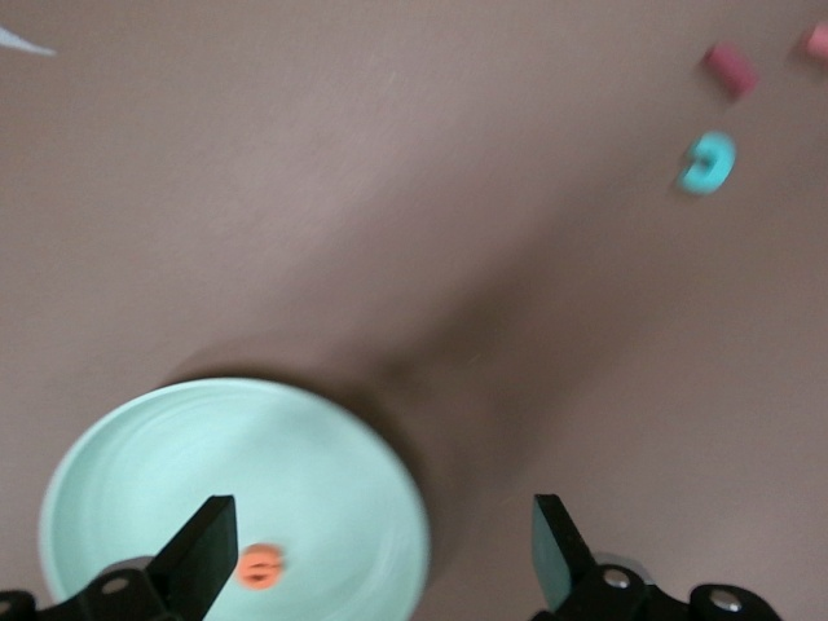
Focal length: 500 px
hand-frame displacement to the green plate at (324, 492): 41 mm left, 43 mm down and 105 mm forward.
